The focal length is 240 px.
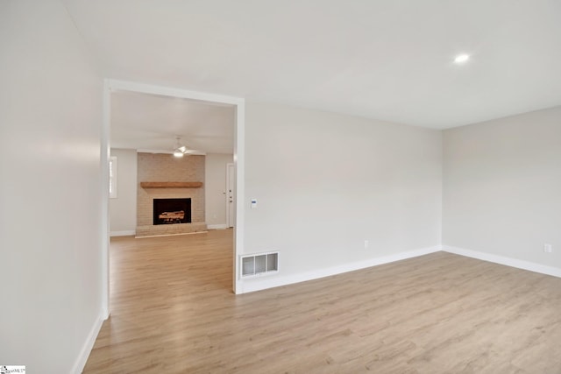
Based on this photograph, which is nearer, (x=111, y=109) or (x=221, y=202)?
(x=111, y=109)

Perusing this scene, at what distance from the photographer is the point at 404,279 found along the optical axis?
11.7ft

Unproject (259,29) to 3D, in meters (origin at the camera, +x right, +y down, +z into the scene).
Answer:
(-0.15, -1.13, 1.74)

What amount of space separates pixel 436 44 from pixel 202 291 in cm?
363

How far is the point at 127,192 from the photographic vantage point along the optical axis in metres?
6.96

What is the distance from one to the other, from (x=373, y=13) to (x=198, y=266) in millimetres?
4145

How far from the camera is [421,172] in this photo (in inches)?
187

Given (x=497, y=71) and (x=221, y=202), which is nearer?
(x=497, y=71)

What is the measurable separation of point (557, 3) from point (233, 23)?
2.04 metres

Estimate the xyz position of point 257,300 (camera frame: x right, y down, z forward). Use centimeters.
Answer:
(-28, 139, 295)

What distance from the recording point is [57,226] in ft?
4.75

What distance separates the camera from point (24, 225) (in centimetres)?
111

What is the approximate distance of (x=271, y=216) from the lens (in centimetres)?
335

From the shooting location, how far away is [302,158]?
3.55m

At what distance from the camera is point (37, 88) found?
3.97 feet

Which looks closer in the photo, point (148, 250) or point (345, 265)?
point (345, 265)

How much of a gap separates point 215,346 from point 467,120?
5.13m

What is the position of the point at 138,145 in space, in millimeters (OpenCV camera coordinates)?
(-3817, -1111, 6520)

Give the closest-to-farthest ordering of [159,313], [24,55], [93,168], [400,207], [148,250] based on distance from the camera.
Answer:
[24,55]
[93,168]
[159,313]
[400,207]
[148,250]

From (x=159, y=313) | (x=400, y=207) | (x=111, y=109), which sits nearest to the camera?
(x=159, y=313)

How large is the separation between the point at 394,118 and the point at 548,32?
236cm

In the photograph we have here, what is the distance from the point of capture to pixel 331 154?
12.4 feet

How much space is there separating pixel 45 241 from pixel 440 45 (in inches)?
118
